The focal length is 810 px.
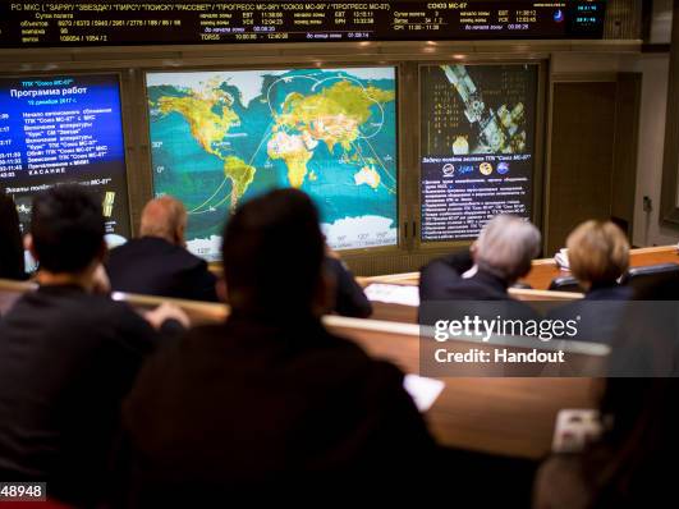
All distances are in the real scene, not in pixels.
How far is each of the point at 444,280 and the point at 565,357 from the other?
723mm

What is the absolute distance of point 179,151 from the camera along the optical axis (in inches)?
213

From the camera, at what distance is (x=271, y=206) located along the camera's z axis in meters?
1.31

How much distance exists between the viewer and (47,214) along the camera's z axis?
1886mm

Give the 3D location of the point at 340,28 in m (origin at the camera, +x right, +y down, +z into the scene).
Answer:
(0.01, -1.44, 5.17)

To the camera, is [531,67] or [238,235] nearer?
[238,235]

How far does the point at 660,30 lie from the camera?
621 centimetres

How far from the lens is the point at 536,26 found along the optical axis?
5477mm

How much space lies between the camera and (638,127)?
6.40 metres

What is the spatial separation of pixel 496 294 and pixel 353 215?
131 inches

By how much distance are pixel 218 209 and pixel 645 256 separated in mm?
2803

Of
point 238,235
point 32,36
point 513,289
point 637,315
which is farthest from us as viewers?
point 32,36

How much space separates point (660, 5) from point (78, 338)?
225 inches

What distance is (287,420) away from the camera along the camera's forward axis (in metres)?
1.21

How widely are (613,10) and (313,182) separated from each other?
2.50 m

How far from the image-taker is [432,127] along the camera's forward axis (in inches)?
231

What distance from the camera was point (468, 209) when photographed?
6.09 m

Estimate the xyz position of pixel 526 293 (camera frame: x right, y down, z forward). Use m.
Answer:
(0.79, 0.17, 3.43)

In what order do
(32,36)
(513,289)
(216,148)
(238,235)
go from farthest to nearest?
(216,148) > (32,36) > (513,289) > (238,235)

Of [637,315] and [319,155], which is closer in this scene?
[637,315]

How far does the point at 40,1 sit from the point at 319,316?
12.8 feet

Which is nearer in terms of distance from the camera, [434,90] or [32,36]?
[32,36]

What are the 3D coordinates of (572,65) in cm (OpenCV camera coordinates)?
(175, -142, 605)
